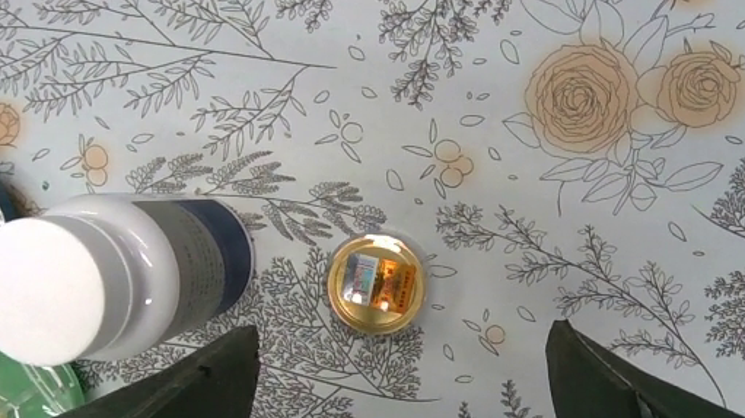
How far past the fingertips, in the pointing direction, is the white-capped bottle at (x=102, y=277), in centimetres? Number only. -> 0.8
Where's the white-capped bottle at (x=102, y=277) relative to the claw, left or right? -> left
